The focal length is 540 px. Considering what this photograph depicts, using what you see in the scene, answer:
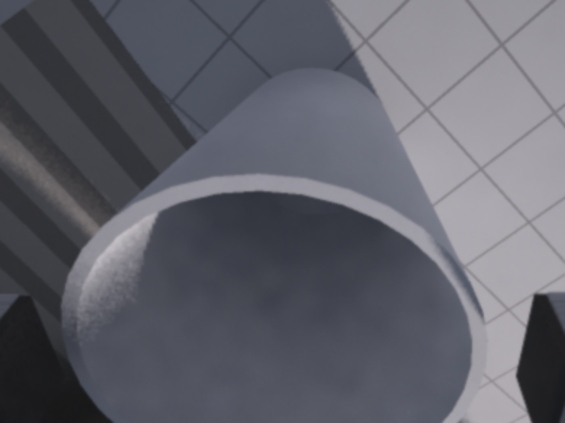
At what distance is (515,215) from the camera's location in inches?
8.23

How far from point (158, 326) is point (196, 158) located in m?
0.06

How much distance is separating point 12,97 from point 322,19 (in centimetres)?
11.7

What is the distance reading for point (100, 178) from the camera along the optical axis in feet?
0.74

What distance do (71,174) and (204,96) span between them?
0.07 m

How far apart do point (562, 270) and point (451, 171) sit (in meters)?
0.07

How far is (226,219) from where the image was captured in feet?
0.61

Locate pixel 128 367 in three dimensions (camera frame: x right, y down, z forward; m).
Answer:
(-0.035, 0.036, 0.130)

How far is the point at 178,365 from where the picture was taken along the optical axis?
14.3cm

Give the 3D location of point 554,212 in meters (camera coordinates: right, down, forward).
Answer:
(0.109, 0.000, 0.206)

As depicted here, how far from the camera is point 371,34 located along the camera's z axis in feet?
0.60

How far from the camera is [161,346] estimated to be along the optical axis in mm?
141

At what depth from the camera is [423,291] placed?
0.14m

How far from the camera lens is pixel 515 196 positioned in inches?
8.07

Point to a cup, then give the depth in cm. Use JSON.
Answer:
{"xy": [280, 299], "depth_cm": 17.8}
